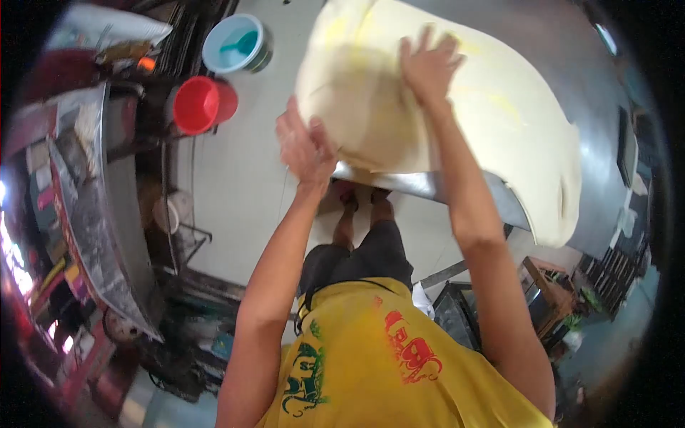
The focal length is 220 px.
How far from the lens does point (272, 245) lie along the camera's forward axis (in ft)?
1.016

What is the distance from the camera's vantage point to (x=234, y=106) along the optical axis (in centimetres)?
108.5

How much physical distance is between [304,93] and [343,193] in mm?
987

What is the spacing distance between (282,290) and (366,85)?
341 mm

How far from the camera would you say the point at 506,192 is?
15.77 inches

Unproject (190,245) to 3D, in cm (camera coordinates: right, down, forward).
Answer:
(-112.3, 23.0, 145.9)

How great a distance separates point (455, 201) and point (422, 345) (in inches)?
8.11

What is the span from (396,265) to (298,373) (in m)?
0.461

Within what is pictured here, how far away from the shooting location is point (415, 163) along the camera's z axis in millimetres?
366

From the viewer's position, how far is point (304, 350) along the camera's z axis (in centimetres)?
25.0

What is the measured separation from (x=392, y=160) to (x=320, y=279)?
17.31 inches

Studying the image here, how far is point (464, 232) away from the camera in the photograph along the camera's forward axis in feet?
0.890

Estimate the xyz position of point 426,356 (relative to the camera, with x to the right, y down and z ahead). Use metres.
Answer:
(0.101, 0.150, 0.182)

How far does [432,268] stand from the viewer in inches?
62.20

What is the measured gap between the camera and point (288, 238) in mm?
312

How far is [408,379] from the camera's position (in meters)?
0.172

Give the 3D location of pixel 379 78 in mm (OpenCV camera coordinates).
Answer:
(81, -233, 310)
